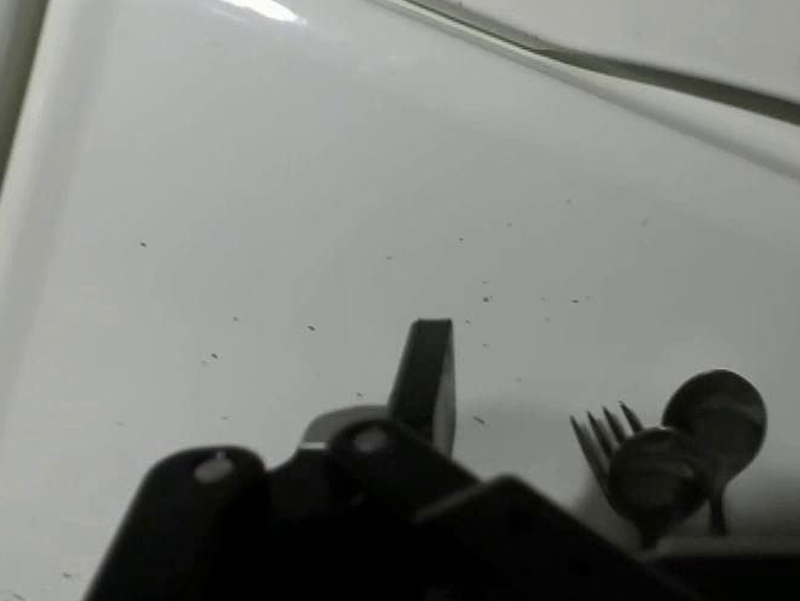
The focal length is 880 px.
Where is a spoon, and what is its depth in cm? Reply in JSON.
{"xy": [657, 468], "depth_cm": 32.7}
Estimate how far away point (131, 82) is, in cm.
32.5
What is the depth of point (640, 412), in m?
0.34
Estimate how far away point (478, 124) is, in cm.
32.4
